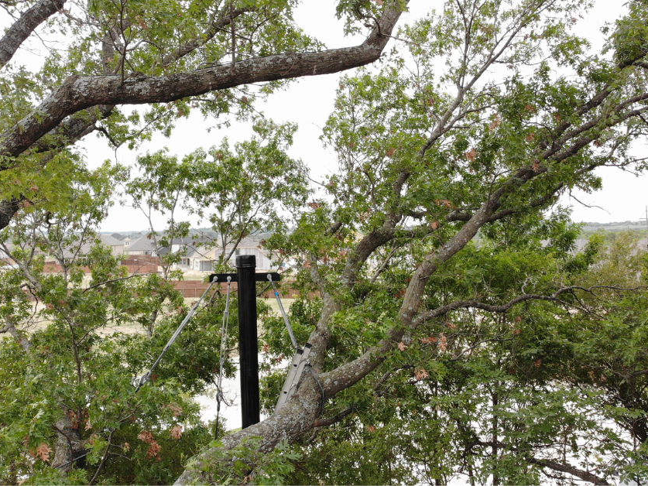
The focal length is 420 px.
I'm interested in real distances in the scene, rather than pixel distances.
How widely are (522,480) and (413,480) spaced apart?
5.08ft

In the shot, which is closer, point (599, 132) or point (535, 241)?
point (599, 132)

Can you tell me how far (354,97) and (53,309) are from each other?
4.16 metres

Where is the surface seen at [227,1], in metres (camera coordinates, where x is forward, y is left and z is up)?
(3.03, 0.71, 1.75)

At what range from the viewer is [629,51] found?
377 centimetres

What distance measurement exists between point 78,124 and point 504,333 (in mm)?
4741

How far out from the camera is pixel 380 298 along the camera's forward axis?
440 cm

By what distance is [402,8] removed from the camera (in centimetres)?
274

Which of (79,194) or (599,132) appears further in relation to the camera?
(599,132)

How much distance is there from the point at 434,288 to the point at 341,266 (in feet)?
4.06

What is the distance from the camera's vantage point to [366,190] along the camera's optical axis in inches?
190

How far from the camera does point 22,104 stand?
277 cm

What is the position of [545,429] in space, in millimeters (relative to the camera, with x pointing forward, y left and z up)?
(3429, -1701, -1449)

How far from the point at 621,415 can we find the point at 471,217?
2.23 meters

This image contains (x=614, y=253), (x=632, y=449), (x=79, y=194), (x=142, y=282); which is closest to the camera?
(x=79, y=194)

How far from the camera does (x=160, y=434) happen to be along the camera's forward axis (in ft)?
10.7

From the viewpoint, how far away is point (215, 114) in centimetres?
431

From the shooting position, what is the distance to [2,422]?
7.68 feet

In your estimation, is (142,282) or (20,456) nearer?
(20,456)

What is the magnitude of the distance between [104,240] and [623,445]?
638cm

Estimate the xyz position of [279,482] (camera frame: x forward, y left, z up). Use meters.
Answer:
(2.08, 0.23, -1.18)

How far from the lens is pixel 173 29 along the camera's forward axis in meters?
2.67

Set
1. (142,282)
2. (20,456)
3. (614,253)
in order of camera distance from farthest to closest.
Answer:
(614,253) > (142,282) > (20,456)
